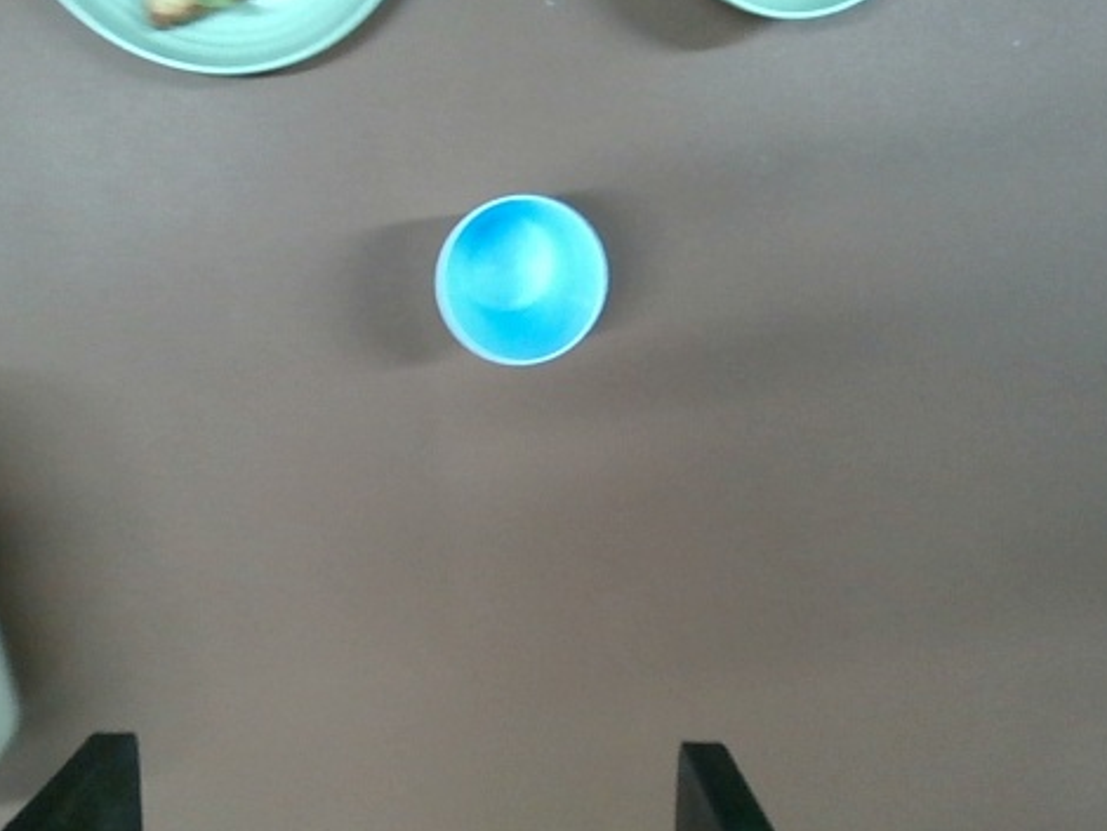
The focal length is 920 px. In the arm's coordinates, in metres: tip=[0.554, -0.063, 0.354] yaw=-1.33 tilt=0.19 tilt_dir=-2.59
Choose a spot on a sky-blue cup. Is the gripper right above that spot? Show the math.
Sky-blue cup: at (521, 269)
Spot straight below the gripper: (411, 385)
Gap right in the picture ≈ 0.061 m
Gap up in the picture ≈ 0.063 m
Picture right, in the arm's axes = (cos(yaw), sin(yaw)) = (cos(-1.33), sin(-1.33)) = (0.238, -0.971)
Picture up, in the arm's axes = (-sin(yaw), cos(yaw)) = (0.971, 0.238)
Move = gap right × picture right + gap up × picture up = 0.061 × (0.238, -0.971) + 0.063 × (0.971, 0.238) = (0.076, -0.044) m
Goal = tip + move = (0.554, -0.063) + (0.076, -0.044) = (0.630, -0.107) m
Distance to move = √(0.076² + (-0.044)²) = 0.088 m
Lined up (within 0.02 m)? 0.088 ≥ 0.02, so no
